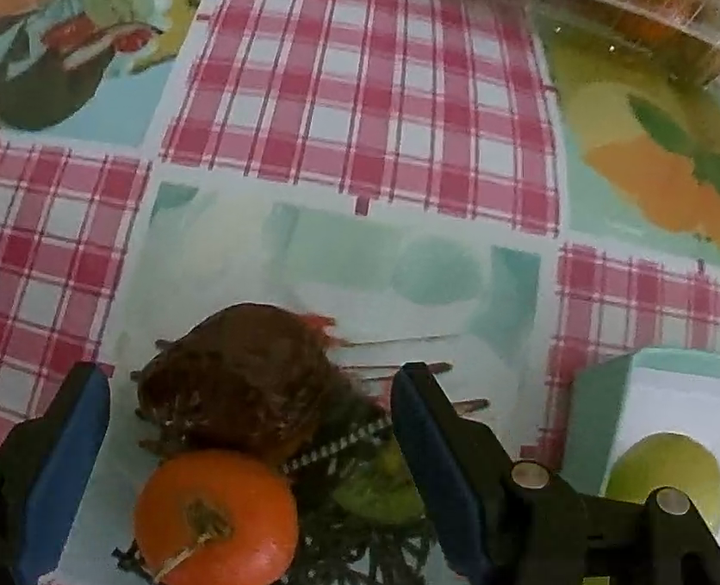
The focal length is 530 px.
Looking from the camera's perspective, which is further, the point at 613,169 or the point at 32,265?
the point at 613,169

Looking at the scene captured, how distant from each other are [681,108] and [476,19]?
0.099 metres

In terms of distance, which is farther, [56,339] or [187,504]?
[56,339]

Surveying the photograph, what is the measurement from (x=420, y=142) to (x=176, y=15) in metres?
0.099

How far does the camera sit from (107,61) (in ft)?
0.500

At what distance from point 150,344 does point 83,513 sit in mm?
50

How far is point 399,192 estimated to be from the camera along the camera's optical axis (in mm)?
151

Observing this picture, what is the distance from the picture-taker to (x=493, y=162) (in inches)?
6.26

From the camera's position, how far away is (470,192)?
0.507 ft

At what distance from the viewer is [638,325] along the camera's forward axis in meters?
0.152

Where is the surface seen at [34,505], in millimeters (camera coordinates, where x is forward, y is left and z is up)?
(61, 45, -33)

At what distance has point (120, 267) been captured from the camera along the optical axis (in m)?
0.135

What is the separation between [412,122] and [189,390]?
0.344 feet

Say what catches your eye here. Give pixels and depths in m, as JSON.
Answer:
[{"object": "orange fruit", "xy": [216, 525], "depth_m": 0.095}]

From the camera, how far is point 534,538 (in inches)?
2.51

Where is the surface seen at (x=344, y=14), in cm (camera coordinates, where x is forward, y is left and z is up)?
(17.3, 0.2, 10.0)

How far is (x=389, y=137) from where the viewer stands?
0.156 m

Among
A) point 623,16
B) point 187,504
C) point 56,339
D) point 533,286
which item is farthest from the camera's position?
point 623,16
